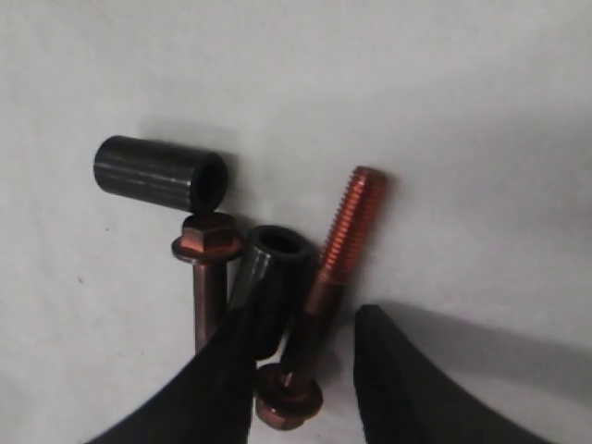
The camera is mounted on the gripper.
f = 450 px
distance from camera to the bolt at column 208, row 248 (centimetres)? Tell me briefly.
Roughly 11.5 cm.
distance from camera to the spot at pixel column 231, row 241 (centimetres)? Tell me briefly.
Roughly 12.0 cm.
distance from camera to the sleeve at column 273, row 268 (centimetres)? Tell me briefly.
Roughly 10.9 cm.
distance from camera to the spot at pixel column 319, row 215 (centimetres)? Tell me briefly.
Roughly 11.9 cm.
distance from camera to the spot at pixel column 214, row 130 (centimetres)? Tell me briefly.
Roughly 12.5 cm.
